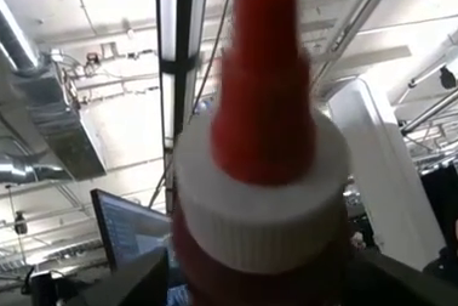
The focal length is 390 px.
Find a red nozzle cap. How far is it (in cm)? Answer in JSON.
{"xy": [263, 135], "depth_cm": 5.4}
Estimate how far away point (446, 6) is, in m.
3.26
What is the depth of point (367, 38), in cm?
339.8
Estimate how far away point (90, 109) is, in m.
3.19
